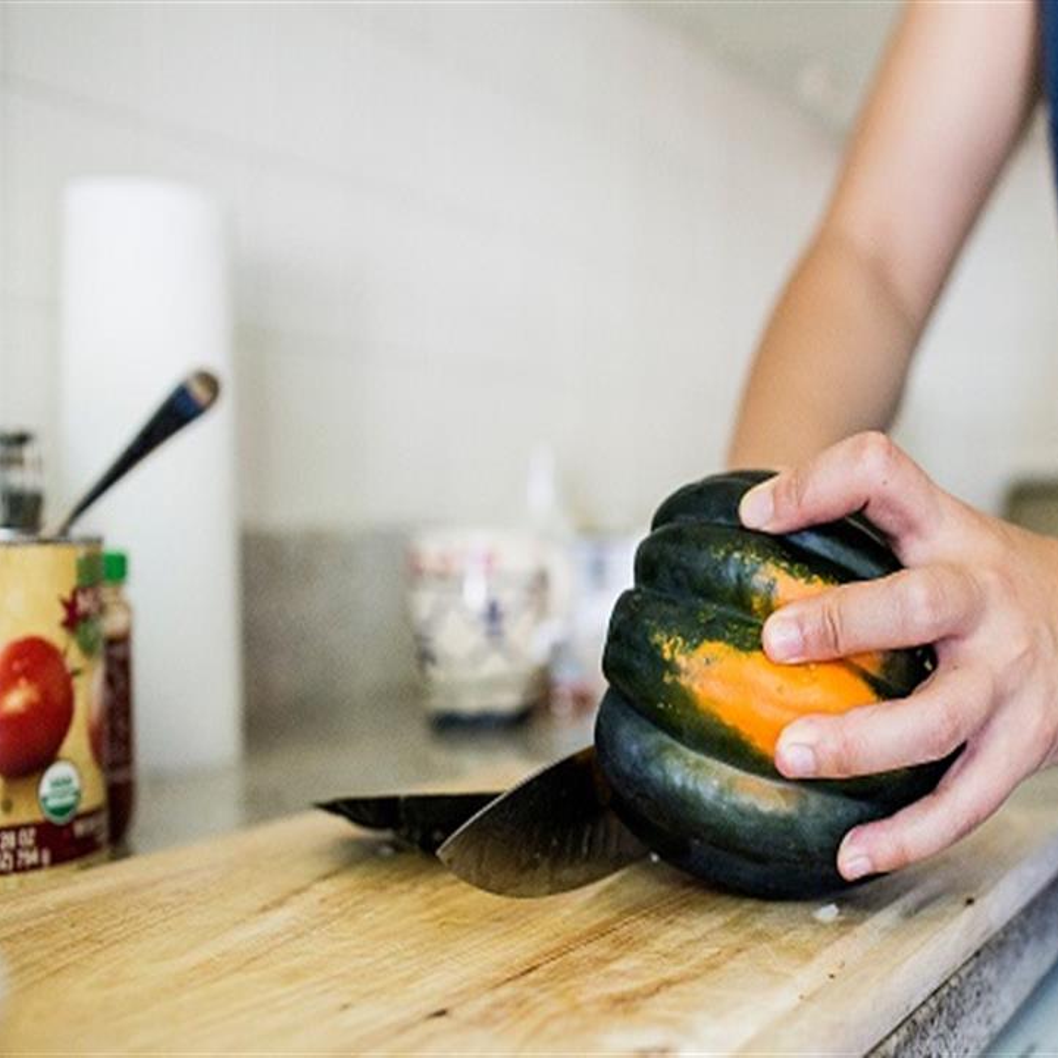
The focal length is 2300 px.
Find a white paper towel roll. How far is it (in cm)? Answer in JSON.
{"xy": [190, 478], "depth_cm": 104.6}
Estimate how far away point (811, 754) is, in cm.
68.7
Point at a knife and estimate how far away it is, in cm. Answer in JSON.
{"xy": [545, 835], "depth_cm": 76.3}
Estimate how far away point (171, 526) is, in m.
1.040
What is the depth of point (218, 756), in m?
1.060
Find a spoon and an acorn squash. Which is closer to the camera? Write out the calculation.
Spoon: at (152, 437), depth ≈ 86.4 cm
Acorn squash: at (739, 697), depth ≈ 70.2 cm
Depths: 70.2 < 86.4
Closer to the camera: acorn squash
